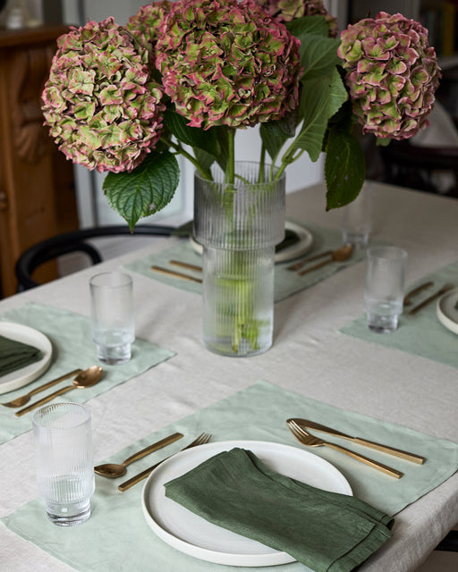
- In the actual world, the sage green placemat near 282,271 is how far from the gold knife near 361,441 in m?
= 0.66
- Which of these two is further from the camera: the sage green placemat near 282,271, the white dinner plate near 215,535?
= sage green placemat
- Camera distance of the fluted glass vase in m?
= 1.83
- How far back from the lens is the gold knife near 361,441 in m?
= 1.63
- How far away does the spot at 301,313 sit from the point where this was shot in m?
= 2.06
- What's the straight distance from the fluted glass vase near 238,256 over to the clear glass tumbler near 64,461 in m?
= 0.50
